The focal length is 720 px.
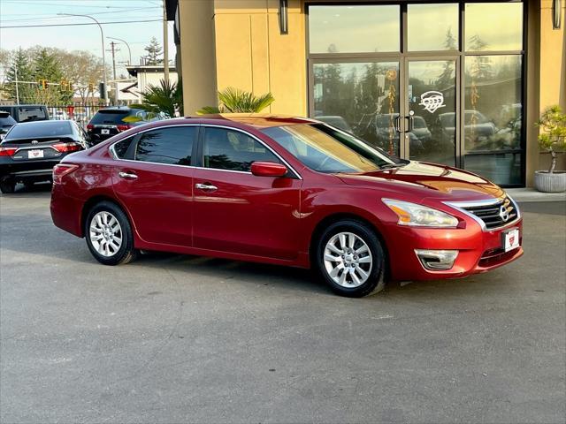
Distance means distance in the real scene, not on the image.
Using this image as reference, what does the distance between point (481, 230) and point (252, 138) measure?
2.30 meters

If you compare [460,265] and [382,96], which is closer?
[460,265]

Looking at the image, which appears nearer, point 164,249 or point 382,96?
point 164,249

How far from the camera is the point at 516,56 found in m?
13.1

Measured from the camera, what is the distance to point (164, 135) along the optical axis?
7.47 m

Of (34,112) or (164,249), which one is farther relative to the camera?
(34,112)

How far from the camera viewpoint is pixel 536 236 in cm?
895

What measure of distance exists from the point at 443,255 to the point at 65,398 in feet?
10.5

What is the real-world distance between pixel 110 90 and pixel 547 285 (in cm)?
5502

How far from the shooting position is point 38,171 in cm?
1468

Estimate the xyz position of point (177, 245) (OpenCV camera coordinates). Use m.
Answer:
(-1.07, 0.34, 7.26)

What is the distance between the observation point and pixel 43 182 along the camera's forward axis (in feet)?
54.6

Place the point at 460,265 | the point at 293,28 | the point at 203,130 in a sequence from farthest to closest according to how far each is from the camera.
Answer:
the point at 293,28 → the point at 203,130 → the point at 460,265

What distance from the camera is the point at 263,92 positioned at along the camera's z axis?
12867 mm

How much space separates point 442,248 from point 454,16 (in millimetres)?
8242

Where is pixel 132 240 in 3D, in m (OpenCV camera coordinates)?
(-1.60, 0.30, 7.59)

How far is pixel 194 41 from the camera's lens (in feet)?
46.3

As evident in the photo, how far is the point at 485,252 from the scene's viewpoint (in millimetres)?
6051

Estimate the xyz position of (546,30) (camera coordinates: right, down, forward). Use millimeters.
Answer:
(4660, -3208, 12656)

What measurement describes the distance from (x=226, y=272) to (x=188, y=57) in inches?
303

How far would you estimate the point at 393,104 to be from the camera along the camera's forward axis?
1301 centimetres

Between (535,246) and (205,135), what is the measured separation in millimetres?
4057

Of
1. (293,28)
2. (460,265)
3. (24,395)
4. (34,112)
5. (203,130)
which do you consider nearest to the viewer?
(24,395)
